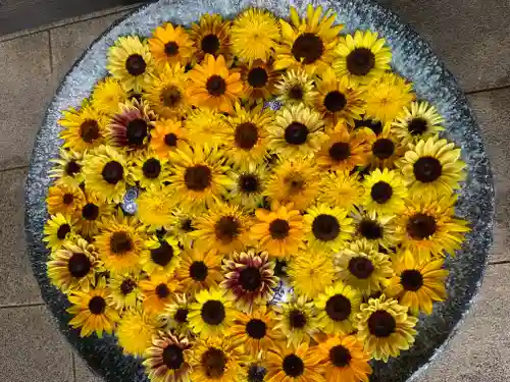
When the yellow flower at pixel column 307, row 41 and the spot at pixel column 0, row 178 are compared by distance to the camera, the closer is the yellow flower at pixel column 307, row 41.
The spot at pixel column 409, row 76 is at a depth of 1.6 m.
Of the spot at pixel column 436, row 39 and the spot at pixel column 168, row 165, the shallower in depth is the spot at pixel column 168, row 165.
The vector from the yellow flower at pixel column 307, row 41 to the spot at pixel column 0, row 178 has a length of 1.1 m.
